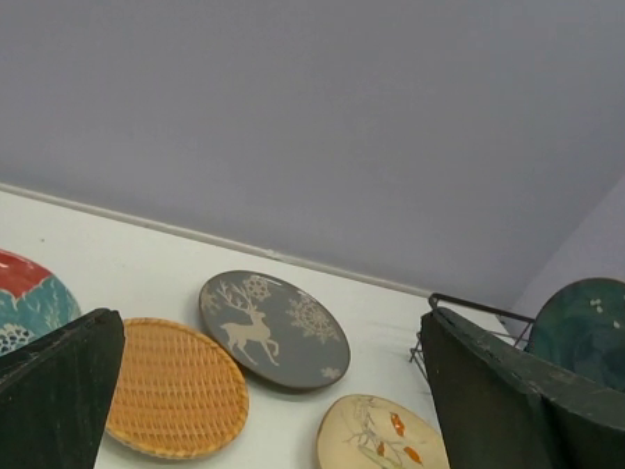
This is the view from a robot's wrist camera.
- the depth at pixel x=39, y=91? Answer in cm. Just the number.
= 66.8
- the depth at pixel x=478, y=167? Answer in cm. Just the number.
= 92.0
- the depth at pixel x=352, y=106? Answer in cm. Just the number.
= 79.6
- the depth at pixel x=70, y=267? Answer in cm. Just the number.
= 62.9
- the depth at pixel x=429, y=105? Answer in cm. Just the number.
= 82.9
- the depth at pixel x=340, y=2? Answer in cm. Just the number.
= 70.7
